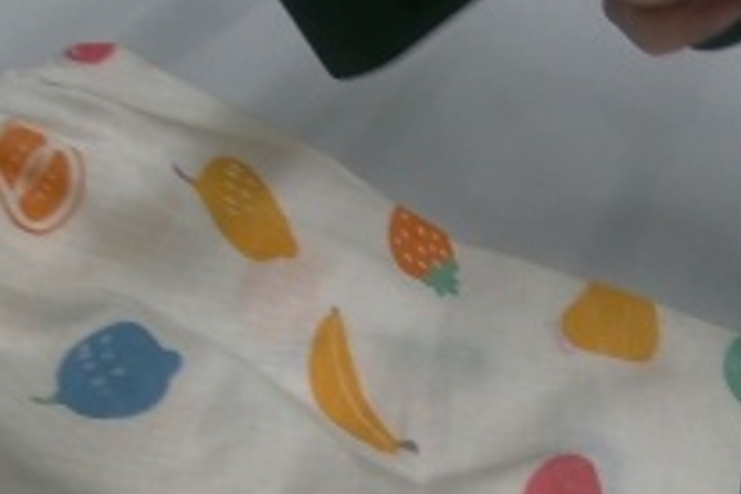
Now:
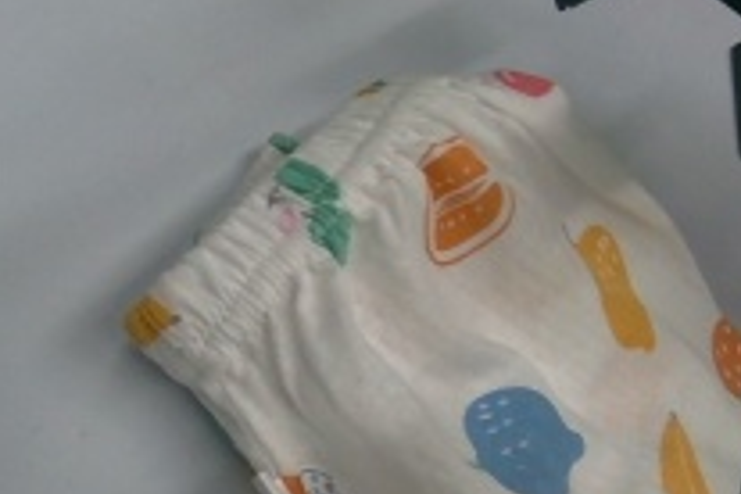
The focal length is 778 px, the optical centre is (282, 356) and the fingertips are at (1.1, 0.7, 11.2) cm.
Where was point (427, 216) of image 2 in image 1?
[3, 196]
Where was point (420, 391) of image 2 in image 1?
[15, 349]
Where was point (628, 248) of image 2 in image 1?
[266, 169]
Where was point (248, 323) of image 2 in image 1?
out of view
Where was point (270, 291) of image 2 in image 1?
out of view
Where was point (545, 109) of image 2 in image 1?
[108, 71]
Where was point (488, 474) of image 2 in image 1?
[61, 405]
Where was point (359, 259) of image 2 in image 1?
out of view
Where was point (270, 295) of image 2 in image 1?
out of view
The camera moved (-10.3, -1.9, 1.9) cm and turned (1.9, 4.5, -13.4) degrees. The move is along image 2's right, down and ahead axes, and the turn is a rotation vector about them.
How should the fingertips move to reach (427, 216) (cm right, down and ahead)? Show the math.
Same point in image 1: (3, 196)
Lens distortion: small
Corrected for the turn = (3, 196) rotated by (-1.9, -4.5, 13.4) degrees = (-22, 149)
Parallax in x = -22 - 427 = -449 px
Pixels from centre = -22 - 282 = -304 px
Depth = (focal length * move right - pixels from centre * move ahead) / parallax = (778 * (-10.3) - (-304) * 1.9) / (-449) = (-8013.4 - (-577.6)) / (-449) = -7435.8 / (-449) = 16.6 cm
Right of the camera = (x - centre x) * depth / focal length = (427 - 282) * 16.6 / 778 = 3.1 cm
Down from the camera = (y - centre y) * depth / focal length = (216 - 356) * 16.6 / 778 = -3.0 cm
Offset = (right, down, depth) - fingertips = (3.1, -3.0, 16.6) - (1.1, 0.7, 11.2) = (2.0, -3.7, 5.4) cm
Would closing now pinch that exact spot? no
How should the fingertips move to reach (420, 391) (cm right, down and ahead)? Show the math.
Same point in image 1: (15, 349)
Lens distortion: small
Corrected for the turn = (15, 349) rotated by (-1.9, -4.5, 13.4) degrees = (-48, 304)
Parallax in x = -48 - 420 = -468 px
Pixels from centre = -48 - 282 = -330 px
Depth = (focal length * move right - pixels from centre * move ahead) / parallax = (778 * (-10.3) - (-330) * 1.9) / (-468) = (-8013.4 - (-627)) / (-468) = -7386.4 / (-468) = 15.8 cm
Right of the camera = (x - centre x) * depth / focal length = (420 - 282) * 15.8 / 778 = 2.8 cm
Down from the camera = (y - centre y) * depth / focal length = (391 - 356) * 15.8 / 778 = 0.7 cm
Offset = (right, down, depth) - fingertips = (2.8, 0.7, 15.8) - (1.1, 0.7, 11.2) = (1.7, 0.0, 4.6) cm
Would closing now pinch that exact spot? no
